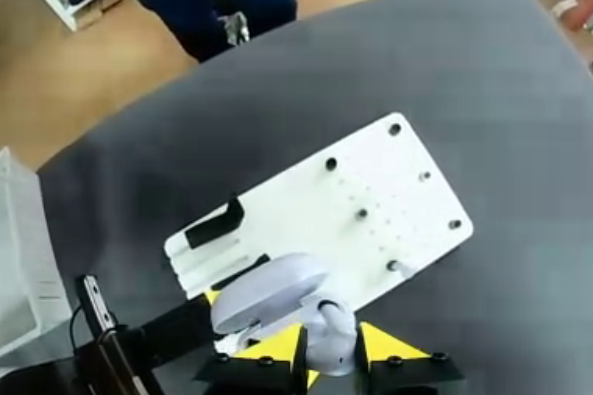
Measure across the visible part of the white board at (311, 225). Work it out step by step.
Physical size ~ 15.7 cm
Opposite edges: (282, 173), (357, 309)
Size in pixels = sqrt((357 - 282)**2 + (309 - 173)**2) = 155 px
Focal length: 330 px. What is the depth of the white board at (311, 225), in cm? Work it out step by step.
Depth = focal length * physical size / size in pixels = 330 * 15.7 / 155 = 33.4 cm
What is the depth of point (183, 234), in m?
0.320
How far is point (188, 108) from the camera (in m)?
0.354
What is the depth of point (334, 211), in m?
0.334
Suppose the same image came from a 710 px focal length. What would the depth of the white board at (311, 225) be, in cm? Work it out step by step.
Depth = focal length * physical size / size in pixels = 710 * 15.7 / 155 = 71.9 cm
